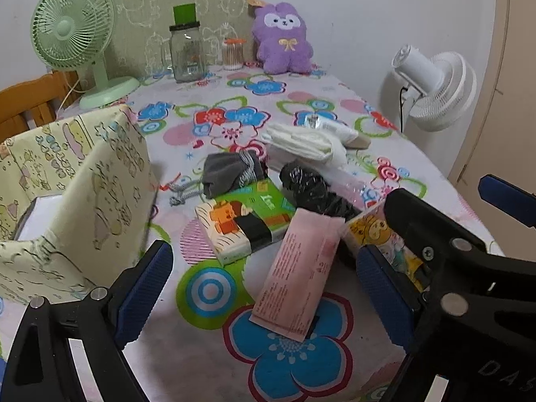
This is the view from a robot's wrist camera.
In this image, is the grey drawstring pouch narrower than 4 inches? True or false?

True.

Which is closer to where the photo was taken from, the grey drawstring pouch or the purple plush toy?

The grey drawstring pouch.

